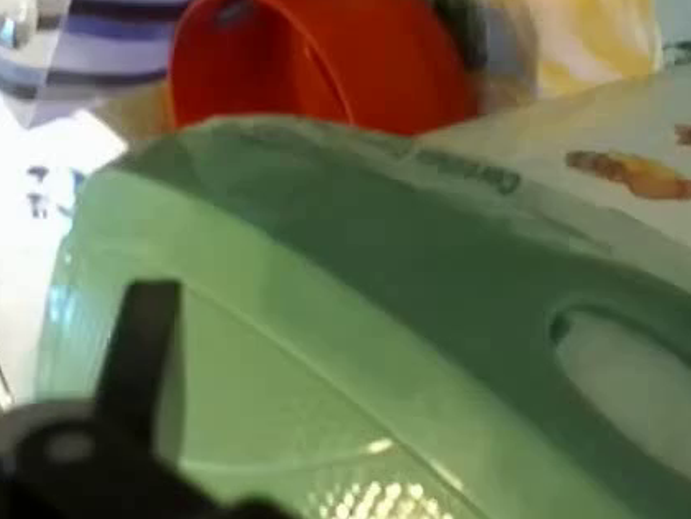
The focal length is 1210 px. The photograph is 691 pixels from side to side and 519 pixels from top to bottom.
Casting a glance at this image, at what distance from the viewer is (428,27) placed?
0.441 metres

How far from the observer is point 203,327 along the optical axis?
0.206 meters

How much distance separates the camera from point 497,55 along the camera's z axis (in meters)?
0.447

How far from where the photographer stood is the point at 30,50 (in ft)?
1.442

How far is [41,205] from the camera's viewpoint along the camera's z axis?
0.761m

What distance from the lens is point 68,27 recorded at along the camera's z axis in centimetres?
42.3

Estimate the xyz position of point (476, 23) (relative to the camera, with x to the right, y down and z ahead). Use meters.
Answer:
(0.048, -0.088, 0.448)

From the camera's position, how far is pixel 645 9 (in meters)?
0.397

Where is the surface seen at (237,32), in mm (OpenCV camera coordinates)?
(-45, -94, 495)

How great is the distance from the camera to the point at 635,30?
40.2cm

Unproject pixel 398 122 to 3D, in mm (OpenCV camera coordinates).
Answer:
(18, -48, 418)

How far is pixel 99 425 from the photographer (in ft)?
0.389
